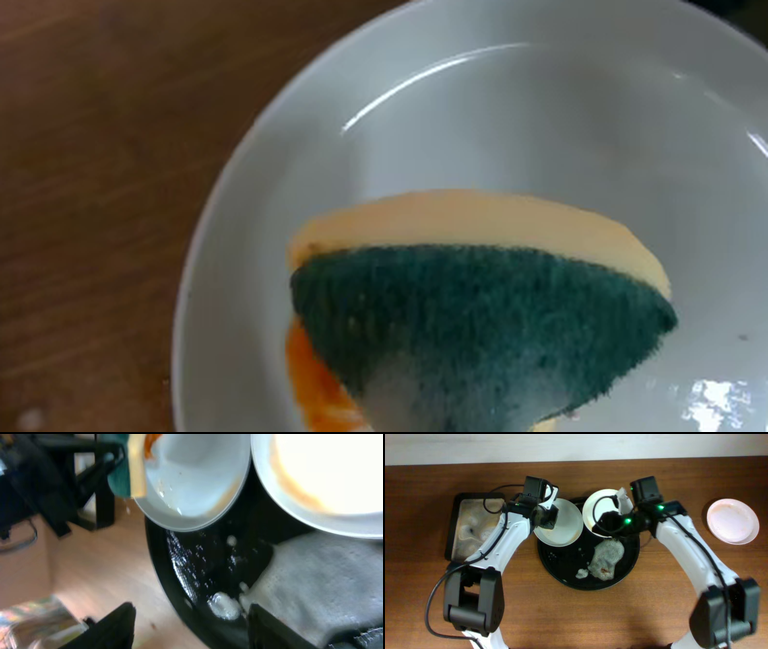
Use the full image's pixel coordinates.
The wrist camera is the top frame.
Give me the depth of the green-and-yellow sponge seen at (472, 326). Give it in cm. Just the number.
7.1
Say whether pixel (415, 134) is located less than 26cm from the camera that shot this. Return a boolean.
true
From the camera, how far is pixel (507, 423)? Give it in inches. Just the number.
2.9
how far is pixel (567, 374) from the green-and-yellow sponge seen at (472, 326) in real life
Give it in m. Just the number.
0.015
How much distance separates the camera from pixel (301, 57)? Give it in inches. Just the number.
8.2
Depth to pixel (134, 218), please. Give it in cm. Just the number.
21.1
